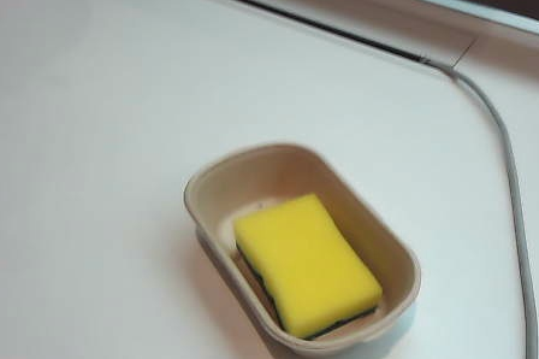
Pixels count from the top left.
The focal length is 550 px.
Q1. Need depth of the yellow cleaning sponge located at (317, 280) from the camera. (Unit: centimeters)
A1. 37 cm

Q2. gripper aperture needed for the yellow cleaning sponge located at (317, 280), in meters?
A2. 0.07 m

